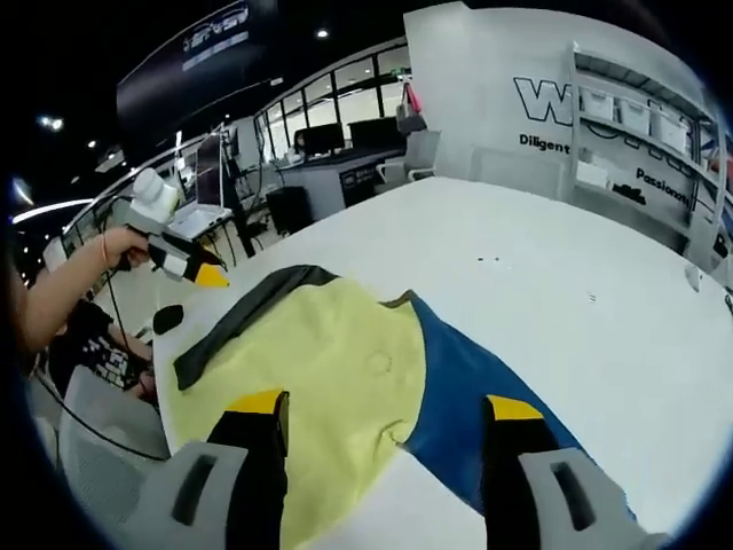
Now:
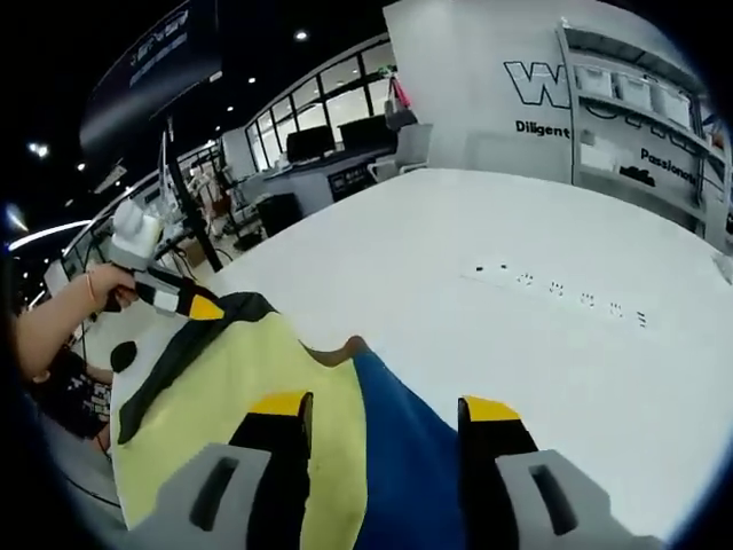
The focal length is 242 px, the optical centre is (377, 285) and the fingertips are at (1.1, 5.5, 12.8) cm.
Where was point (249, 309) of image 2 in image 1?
[314, 276]
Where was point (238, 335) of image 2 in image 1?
[307, 296]
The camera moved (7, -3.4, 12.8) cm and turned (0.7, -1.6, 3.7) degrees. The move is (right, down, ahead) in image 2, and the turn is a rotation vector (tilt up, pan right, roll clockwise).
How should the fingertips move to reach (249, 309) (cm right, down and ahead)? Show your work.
In image 1: (314, 276)
Lens distortion: too large to triangulate
Depth ≈ 29.3 cm
Right of the camera ≈ -17.3 cm
Down from the camera ≈ 3.3 cm
From the fingertips = (right, down, depth) - fingertips = (-17.3, 3.3, 29.3) - (1.1, 5.5, 12.8) = (-18.4, -2.2, 16.5) cm
Between the fingers? no
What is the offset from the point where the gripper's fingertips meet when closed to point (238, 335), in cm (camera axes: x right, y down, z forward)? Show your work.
In image 1: (307, 296)
Lens distortion: too large to triangulate
Depth ≈ 26.5 cm
Right of the camera ≈ -17.5 cm
Down from the camera ≈ 6.3 cm
From the fingertips = (right, down, depth) - fingertips = (-17.5, 6.3, 26.5) - (1.1, 5.5, 12.8) = (-18.6, 0.8, 13.7) cm
Between the fingers? no
